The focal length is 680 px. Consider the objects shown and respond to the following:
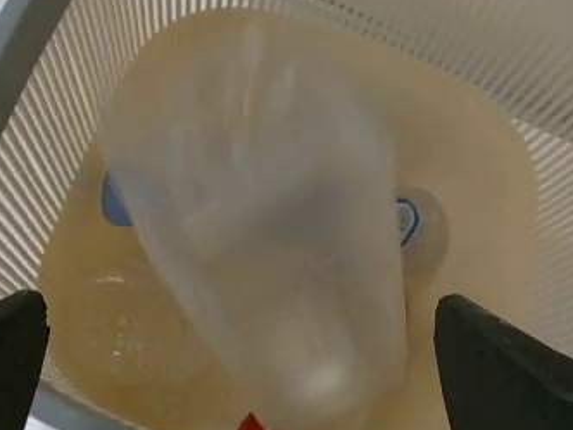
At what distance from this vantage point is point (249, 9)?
0.346 meters

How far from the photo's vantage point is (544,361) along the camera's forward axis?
0.336ft

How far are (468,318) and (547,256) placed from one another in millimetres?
214

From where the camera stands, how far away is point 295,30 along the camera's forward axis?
357 millimetres

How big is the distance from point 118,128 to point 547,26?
198 millimetres

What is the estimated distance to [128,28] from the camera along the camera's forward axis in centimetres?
30.0

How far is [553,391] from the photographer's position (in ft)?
0.296

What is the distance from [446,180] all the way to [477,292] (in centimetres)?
7.3

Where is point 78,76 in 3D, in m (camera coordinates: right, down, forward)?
(-0.084, -0.056, 0.271)

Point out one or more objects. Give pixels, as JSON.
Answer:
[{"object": "blurred bottle", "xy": [266, 227]}]

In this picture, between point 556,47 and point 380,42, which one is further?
point 380,42

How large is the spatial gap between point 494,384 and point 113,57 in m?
0.238

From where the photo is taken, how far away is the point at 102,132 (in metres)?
0.305

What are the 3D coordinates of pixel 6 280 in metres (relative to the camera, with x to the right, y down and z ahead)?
(-0.096, 0.023, 0.229)

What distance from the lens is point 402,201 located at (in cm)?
41.1

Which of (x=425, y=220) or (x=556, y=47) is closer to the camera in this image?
(x=556, y=47)

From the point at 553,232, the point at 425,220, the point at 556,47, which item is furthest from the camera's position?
the point at 425,220

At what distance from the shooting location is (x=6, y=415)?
4.91 inches
